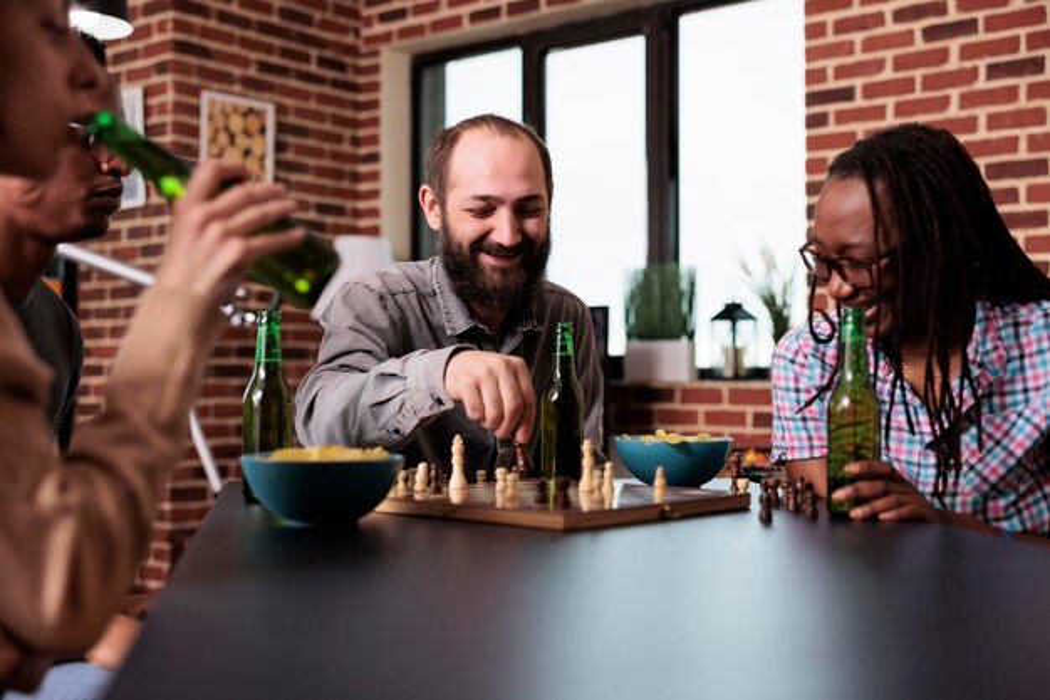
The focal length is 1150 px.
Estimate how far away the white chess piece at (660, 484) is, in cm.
140.8
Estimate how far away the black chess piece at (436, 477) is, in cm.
149.2
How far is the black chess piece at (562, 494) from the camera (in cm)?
129.6
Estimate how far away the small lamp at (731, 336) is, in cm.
399.6
